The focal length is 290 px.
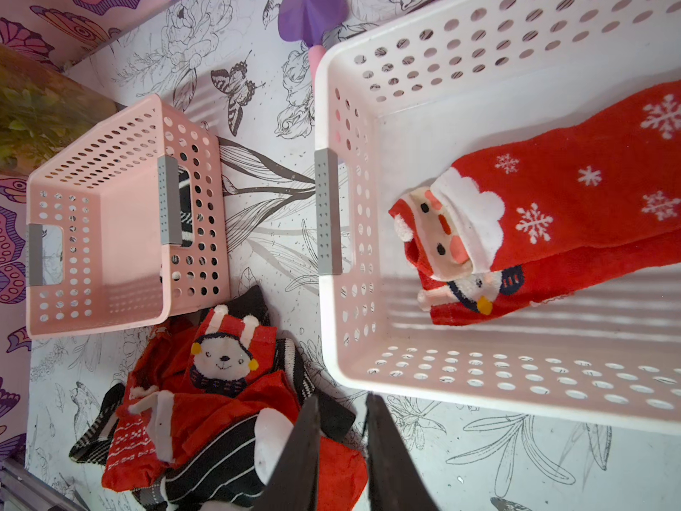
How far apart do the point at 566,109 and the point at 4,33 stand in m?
0.862

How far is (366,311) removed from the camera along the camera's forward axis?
225 mm

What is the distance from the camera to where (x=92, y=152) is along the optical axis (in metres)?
0.361

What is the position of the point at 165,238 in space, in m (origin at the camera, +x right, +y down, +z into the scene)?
(-0.158, -0.015, 0.260)

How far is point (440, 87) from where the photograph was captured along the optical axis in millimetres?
227

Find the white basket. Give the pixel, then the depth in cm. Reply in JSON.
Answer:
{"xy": [329, 66], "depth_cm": 19.5}

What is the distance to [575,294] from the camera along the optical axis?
0.195m

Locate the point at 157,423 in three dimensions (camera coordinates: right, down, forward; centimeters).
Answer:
(-16.8, 14.3, 26.6)

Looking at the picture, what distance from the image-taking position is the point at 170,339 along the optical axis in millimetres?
318

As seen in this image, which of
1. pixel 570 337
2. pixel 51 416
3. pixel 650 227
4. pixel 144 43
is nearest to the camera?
pixel 650 227

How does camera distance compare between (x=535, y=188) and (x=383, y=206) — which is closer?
(x=535, y=188)

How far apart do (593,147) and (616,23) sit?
7.4 centimetres

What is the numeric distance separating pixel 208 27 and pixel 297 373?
41.8 centimetres

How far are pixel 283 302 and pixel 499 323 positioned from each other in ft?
0.657

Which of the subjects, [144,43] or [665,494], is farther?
[144,43]

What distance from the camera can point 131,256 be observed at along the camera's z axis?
41.9 centimetres

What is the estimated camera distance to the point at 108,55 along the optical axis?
18.88 inches

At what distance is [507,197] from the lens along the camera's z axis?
0.191 metres
